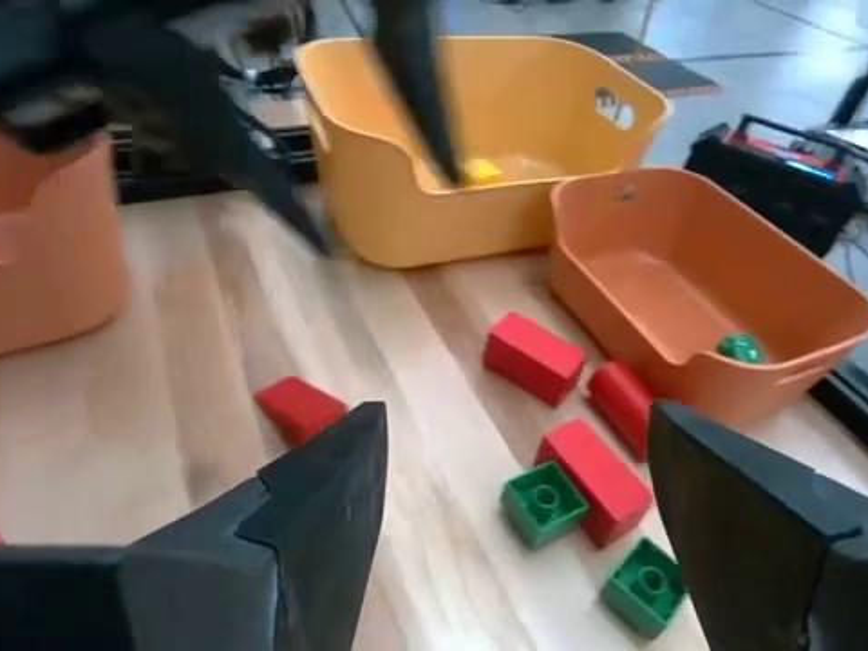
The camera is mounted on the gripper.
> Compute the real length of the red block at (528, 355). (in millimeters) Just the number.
62
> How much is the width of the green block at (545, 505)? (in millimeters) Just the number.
38
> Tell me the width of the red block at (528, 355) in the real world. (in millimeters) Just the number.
40
